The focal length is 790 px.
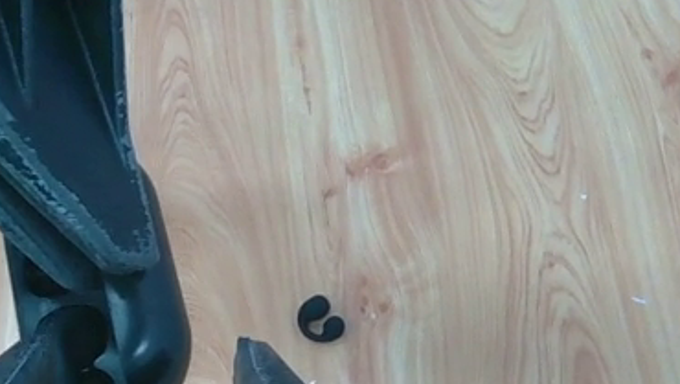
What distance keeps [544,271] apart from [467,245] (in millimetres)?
42

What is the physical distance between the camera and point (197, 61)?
53.8 centimetres

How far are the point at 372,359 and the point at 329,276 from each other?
2.13 inches

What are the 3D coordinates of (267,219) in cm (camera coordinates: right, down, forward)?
(-4.5, 1.7, 48.1)

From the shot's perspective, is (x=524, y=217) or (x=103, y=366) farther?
(x=524, y=217)

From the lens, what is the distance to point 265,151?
0.503 metres

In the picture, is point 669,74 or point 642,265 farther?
point 669,74

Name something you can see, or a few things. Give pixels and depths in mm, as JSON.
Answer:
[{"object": "case", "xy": [105, 362], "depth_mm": 150}]

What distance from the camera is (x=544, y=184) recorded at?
485 millimetres

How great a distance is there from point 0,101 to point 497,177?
389 millimetres

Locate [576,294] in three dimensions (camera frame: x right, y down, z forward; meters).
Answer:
(0.122, 0.056, 0.453)

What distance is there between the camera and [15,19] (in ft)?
0.460

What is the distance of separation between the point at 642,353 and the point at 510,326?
0.064 metres

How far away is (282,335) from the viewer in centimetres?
44.6

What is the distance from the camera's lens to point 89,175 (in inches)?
5.61

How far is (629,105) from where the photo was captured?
1.662 feet

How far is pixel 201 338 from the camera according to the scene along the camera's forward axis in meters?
0.446

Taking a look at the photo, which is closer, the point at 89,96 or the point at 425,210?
the point at 89,96
